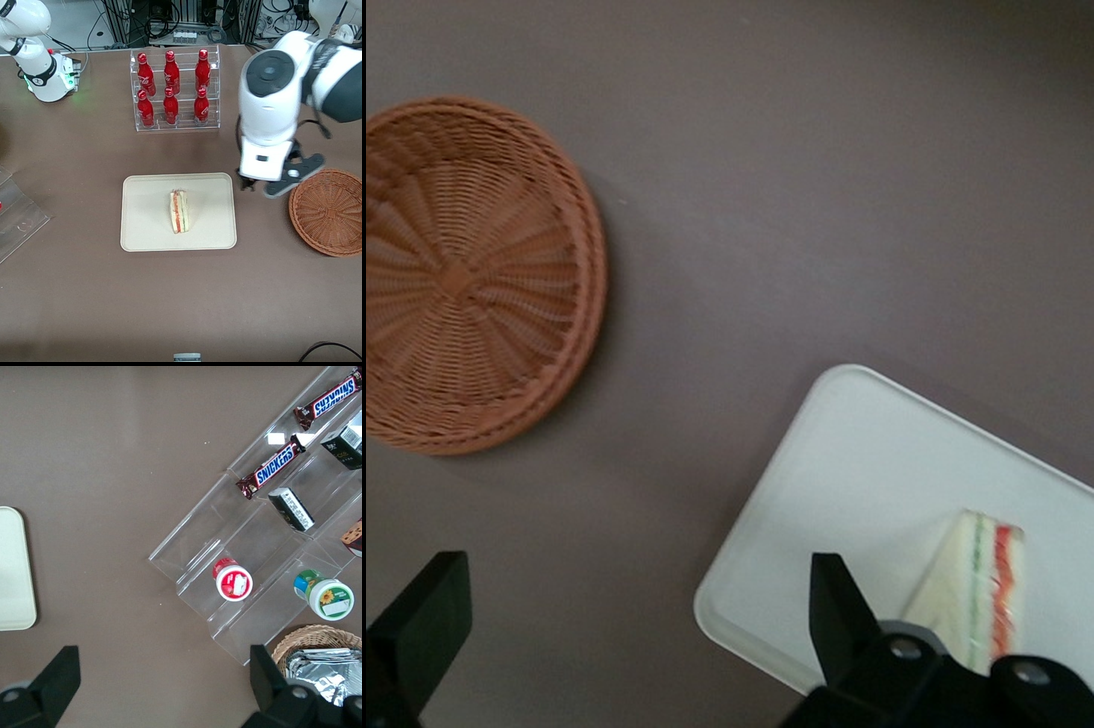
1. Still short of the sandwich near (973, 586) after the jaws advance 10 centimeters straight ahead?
yes
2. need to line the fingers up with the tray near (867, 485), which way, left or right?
right
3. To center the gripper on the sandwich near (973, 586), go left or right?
right
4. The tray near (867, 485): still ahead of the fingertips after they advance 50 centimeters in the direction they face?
no
